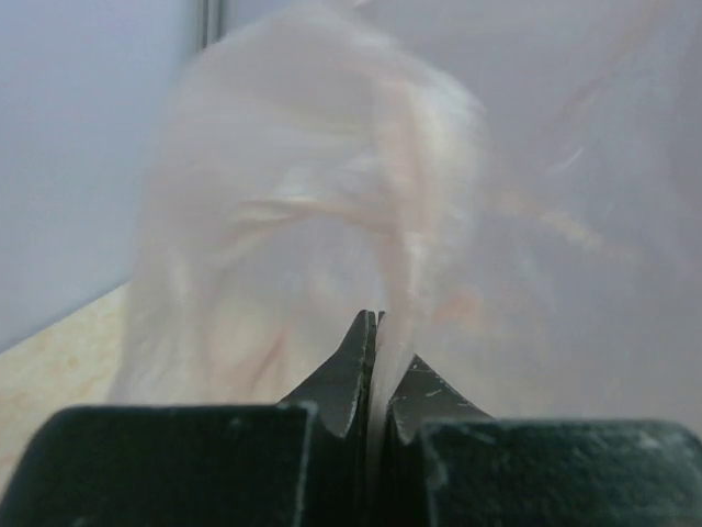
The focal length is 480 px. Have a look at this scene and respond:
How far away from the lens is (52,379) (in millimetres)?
701

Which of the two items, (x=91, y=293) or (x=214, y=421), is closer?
(x=214, y=421)

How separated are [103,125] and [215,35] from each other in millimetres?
224

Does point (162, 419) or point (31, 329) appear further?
point (31, 329)

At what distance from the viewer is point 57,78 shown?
59.3 centimetres

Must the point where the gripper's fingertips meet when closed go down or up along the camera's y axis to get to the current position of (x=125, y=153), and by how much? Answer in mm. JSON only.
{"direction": "up", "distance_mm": 187}

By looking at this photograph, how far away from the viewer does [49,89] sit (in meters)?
0.591

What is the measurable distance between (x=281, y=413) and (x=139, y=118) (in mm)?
793

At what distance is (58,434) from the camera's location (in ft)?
0.117

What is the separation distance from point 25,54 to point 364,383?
642mm

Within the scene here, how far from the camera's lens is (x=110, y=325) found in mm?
794

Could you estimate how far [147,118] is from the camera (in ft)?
2.423

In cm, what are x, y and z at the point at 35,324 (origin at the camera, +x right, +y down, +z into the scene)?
(-48.5, 9.4, 75.1)

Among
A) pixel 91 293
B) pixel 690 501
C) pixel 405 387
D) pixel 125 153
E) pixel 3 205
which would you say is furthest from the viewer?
pixel 91 293

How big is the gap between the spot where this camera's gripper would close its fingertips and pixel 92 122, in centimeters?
66.3

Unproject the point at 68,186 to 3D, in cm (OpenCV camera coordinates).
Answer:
(-39.6, -10.9, 68.3)

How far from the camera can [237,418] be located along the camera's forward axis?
0.117ft

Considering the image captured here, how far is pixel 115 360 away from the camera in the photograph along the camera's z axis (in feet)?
2.446

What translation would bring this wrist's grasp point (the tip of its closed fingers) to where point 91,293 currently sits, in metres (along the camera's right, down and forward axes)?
(-0.445, 0.032, 0.670)

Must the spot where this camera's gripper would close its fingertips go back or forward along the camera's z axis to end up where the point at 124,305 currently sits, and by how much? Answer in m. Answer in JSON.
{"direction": "forward", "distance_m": 0.682}

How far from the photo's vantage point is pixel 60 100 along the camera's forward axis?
611 millimetres

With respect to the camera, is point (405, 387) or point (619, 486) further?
point (405, 387)

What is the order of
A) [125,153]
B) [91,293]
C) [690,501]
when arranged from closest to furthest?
1. [690,501]
2. [125,153]
3. [91,293]

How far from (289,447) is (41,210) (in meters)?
0.761

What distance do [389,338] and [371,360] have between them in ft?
0.057

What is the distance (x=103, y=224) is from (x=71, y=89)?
22.5 cm

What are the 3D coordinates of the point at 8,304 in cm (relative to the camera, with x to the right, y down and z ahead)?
(-48.4, 5.8, 69.2)
